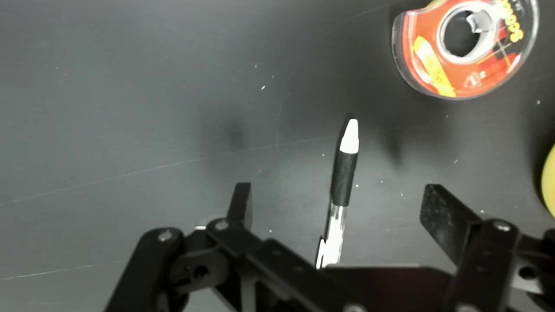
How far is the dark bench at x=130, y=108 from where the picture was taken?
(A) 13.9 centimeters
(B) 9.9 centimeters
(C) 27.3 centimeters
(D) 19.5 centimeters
(D) 19.5 centimeters
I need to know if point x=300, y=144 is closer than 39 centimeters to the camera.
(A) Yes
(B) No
(A) Yes
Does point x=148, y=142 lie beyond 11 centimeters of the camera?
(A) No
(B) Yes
(B) Yes
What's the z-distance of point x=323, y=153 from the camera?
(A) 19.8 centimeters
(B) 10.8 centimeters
(A) 19.8 centimeters
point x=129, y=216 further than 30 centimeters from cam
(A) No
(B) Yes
(A) No
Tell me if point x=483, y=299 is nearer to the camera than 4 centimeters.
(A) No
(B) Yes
(A) No
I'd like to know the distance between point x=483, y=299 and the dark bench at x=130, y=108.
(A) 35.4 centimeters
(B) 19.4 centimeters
(B) 19.4 centimeters
